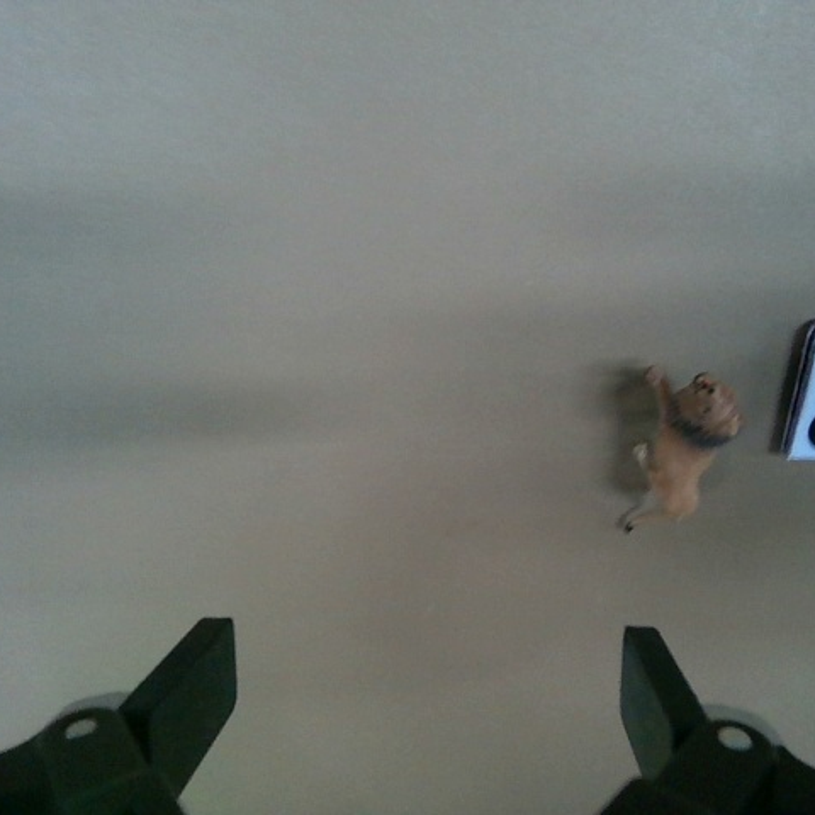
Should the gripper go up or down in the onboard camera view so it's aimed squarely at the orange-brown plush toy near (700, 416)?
up

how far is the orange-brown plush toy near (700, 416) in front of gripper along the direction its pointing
16.2 cm

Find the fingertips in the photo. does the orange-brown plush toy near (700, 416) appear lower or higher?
higher

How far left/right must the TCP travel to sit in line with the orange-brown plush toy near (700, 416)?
right: 12.2 cm

